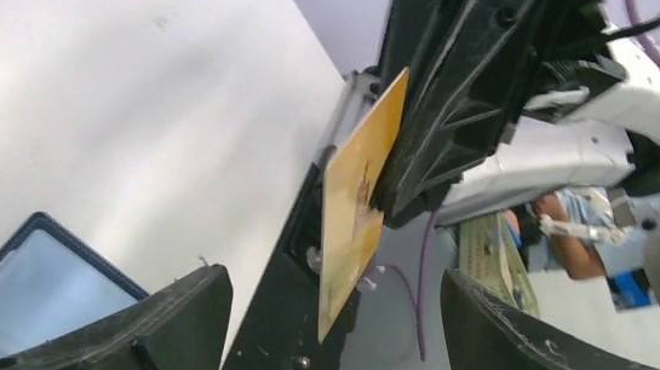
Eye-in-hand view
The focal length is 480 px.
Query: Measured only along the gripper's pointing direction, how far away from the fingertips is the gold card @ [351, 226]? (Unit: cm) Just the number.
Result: 1.9
